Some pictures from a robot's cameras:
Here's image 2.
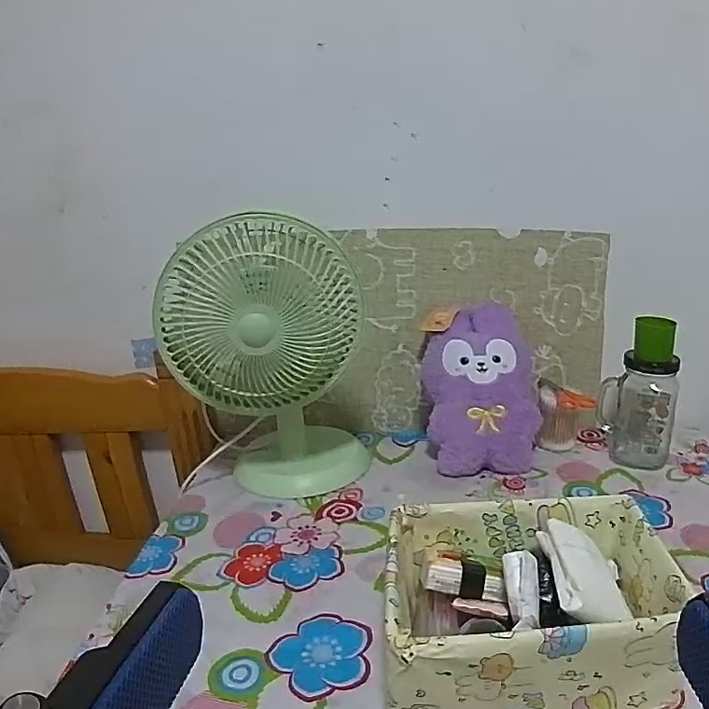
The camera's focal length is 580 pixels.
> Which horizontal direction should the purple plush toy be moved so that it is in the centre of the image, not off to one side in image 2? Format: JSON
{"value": "left"}
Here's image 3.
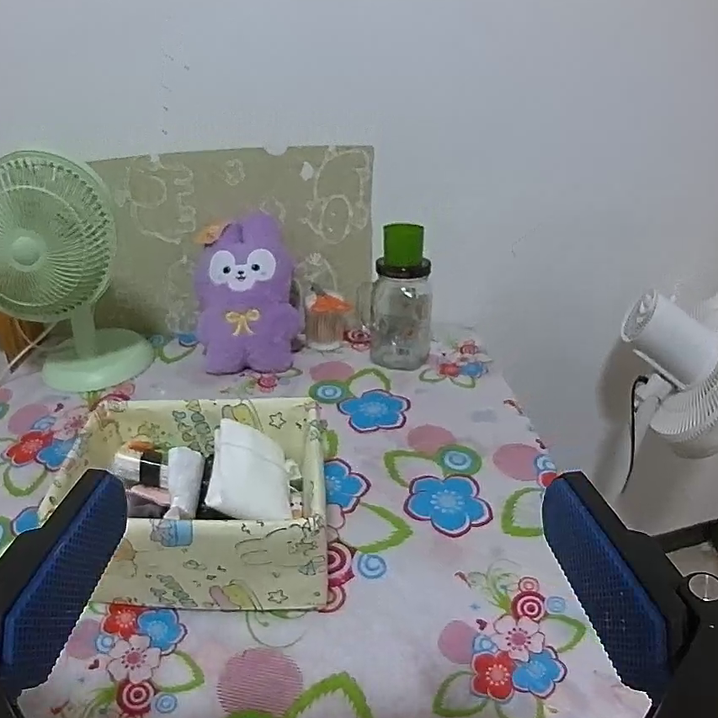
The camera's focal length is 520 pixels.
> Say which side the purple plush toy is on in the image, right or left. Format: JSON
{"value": "left"}
